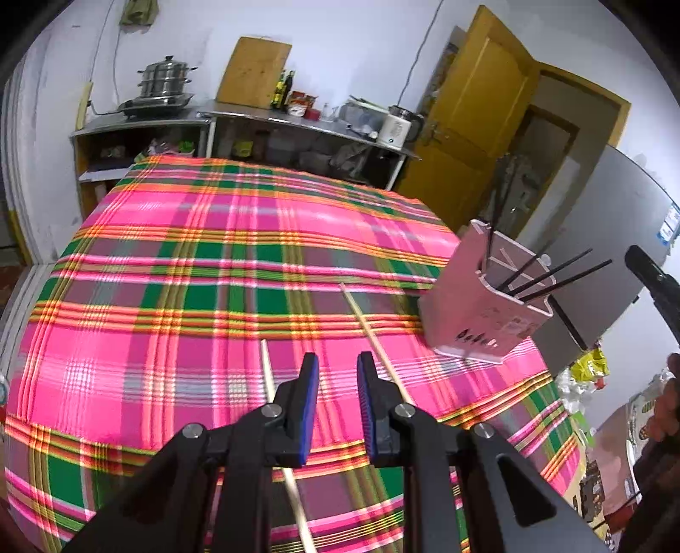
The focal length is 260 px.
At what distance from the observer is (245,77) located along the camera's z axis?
101.2 cm

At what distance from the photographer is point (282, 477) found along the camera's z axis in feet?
0.513

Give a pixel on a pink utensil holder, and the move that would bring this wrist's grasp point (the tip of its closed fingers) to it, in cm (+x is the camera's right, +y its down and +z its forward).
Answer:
(480, 306), offset (15.4, -1.9, 11.8)

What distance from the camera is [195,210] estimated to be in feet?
1.108

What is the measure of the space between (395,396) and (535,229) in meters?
3.167

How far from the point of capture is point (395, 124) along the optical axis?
1.129m

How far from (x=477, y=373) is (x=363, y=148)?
1.537 m

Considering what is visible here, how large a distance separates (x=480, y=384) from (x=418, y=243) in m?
0.300

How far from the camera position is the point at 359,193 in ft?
1.909

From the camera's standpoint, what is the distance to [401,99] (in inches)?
54.69

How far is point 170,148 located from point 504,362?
4.488 feet

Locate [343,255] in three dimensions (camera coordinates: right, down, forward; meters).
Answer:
(0.011, -0.053, 0.367)

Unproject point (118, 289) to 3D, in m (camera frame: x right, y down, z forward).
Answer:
(-0.230, -0.003, 0.207)

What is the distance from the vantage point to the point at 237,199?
39.8 centimetres

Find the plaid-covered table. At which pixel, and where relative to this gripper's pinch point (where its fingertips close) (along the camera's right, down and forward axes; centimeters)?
(191, 277), offset (-15.8, -5.2, 12.6)

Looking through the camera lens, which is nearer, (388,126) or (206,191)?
(206,191)

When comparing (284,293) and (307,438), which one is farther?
(284,293)

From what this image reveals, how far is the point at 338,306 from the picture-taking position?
0.982ft

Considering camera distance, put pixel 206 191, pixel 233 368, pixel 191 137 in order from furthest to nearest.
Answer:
pixel 191 137
pixel 206 191
pixel 233 368
